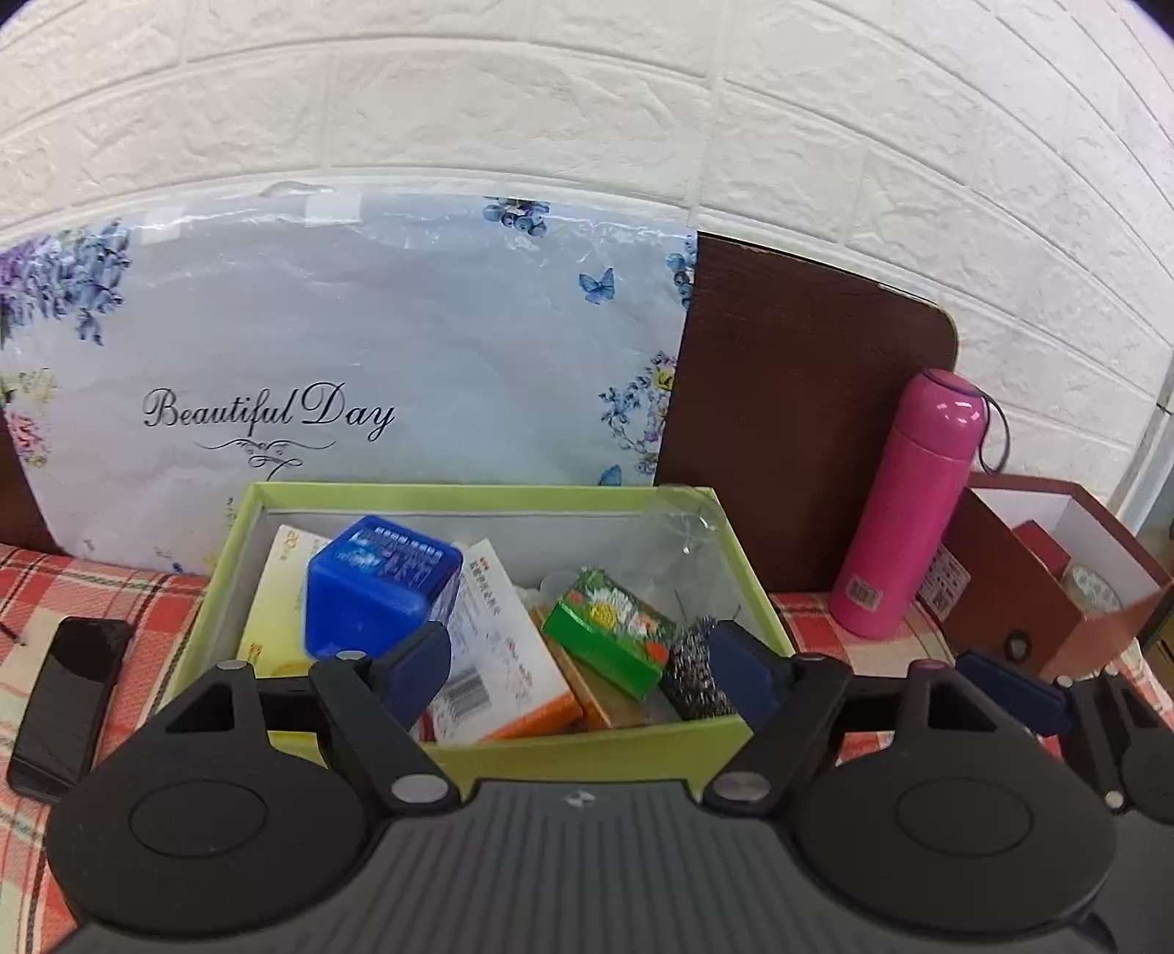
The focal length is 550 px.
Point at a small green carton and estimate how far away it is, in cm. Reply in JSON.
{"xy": [613, 632], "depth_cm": 25.7}
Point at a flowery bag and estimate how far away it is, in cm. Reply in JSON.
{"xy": [345, 382], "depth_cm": 27.2}
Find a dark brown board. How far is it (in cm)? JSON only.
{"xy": [793, 434], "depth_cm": 32.7}
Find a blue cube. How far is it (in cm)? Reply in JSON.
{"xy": [378, 584], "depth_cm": 20.0}
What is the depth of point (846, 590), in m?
0.364
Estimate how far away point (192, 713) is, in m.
0.070
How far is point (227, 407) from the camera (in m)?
0.269
